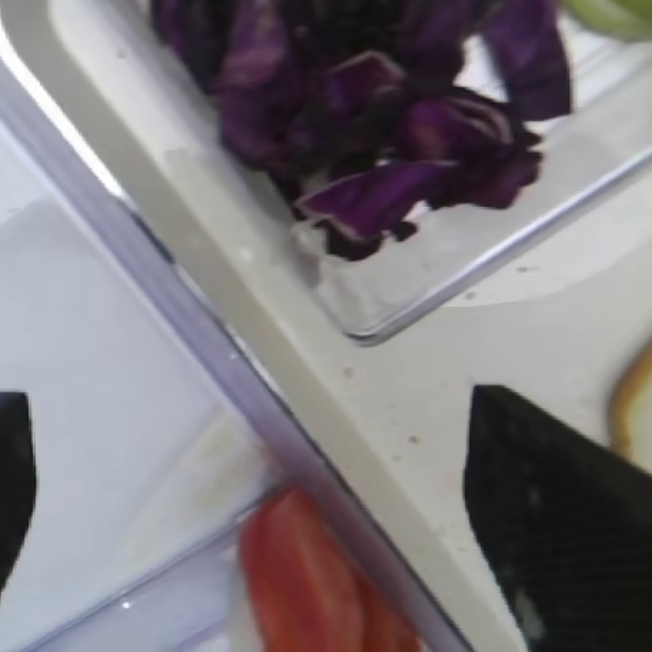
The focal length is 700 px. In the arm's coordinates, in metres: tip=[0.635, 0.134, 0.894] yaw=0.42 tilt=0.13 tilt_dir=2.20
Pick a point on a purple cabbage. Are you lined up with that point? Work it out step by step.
Purple cabbage: pixel (361, 97)
Going straight down, the gripper lands at: (255, 284)
Gap right in the image ≈ 0.028 m
Gap up in the image ≈ 0.057 m
Image right, in the arm's axes = (cos(yaw), sin(yaw)) = (cos(0.42), sin(0.42)) = (0.913, 0.408)
Image up, in the arm's axes = (-sin(yaw), cos(yaw)) = (-0.408, 0.913)
Move = gap right * image right + gap up * image up = 0.028 * (0.913, 0.408) + 0.057 * (-0.408, 0.913) = (0.002, 0.063) m
Target = tip + move = (0.635, 0.134) + (0.002, 0.063) = (0.637, 0.197) m
Distance to move = sqrt(0.002^2 + 0.063^2) = 0.063 m
Lined up (within 0.02 m)? 0.063 >= 0.02, so no
